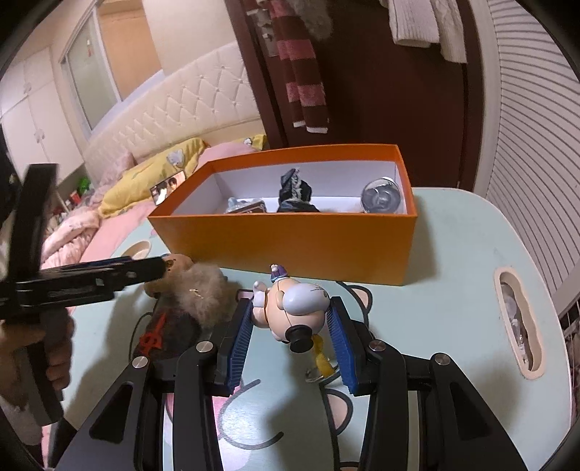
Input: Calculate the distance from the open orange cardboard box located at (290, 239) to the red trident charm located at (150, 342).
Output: ~130 millimetres
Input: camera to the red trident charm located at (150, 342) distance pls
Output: ~129 millimetres
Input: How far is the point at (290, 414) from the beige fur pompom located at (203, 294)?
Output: ~104 millimetres
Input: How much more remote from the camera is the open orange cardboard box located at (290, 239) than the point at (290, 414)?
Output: ~48 millimetres
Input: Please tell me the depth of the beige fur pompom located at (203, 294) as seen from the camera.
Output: ~154 millimetres
